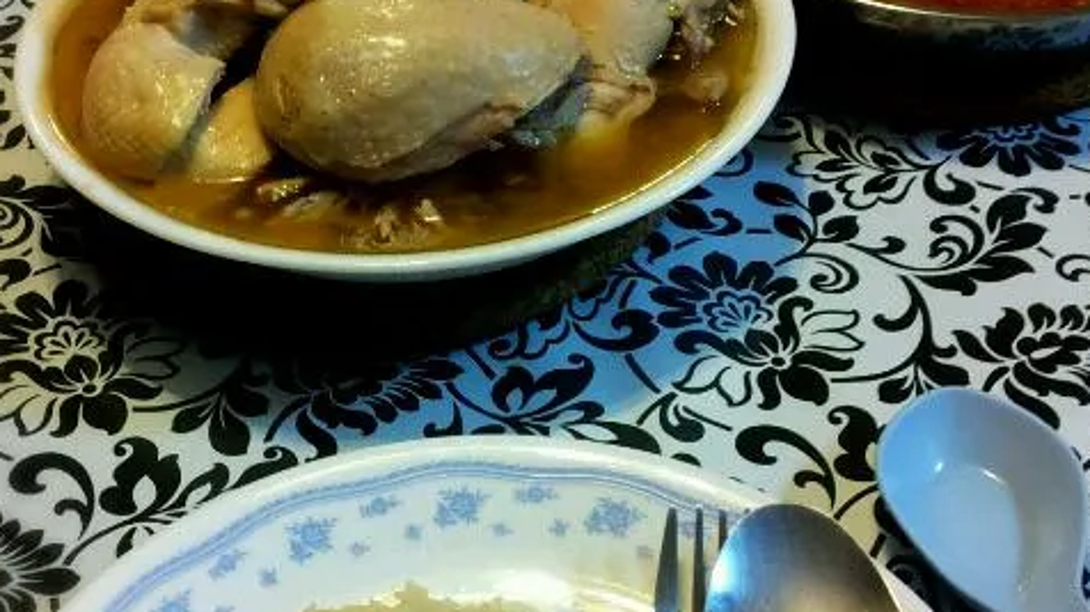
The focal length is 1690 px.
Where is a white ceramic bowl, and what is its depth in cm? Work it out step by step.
Position in the image: (456, 257)
Edges: (44, 154), (793, 51)
Size in pixels = sqrt((793 - 44)^2 + (154 - 51)^2) = 756 px
True size: about 22.6 cm
Depth = focal length * true size / size in pixels = 1690 * 22.6 / 756 = 50.5 cm
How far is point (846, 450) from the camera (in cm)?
48.9
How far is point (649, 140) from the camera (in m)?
0.520
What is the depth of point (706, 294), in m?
0.534
